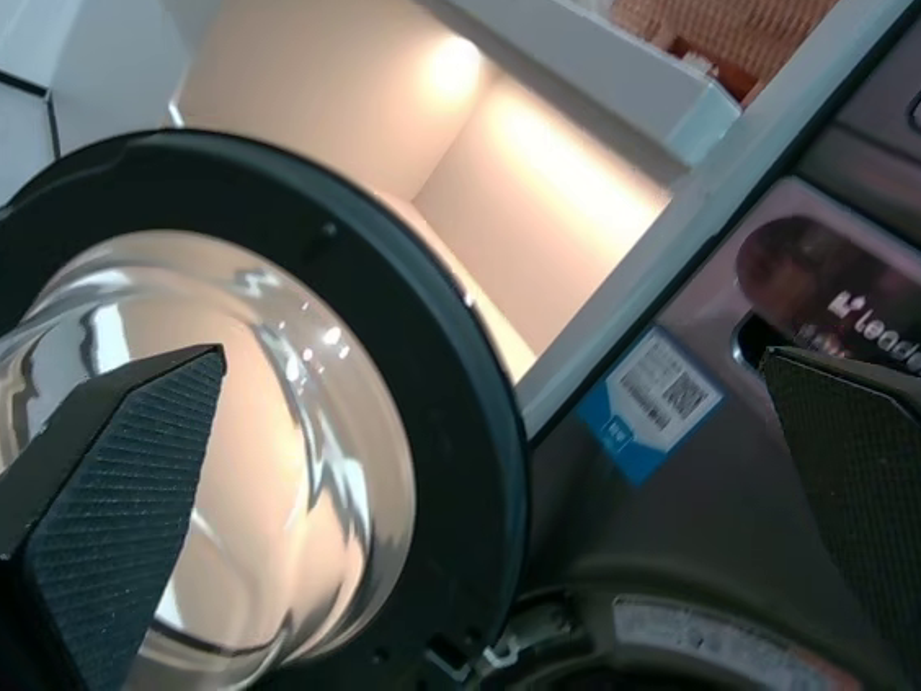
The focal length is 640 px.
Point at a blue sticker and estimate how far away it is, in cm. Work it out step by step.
Position in the image: (649, 404)
Edge pixels: (605, 448), (690, 361)
Apparent size = sqrt((690 - 605)^2 + (448 - 361)^2) = 122 px
Actual size ≈ 7.2 cm
Distance = focal length * actual size / apparent size = 640 * 7.2 / 122 = 37.8 cm
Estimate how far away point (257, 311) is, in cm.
35.0
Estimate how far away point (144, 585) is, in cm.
8.1
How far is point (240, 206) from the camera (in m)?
0.348
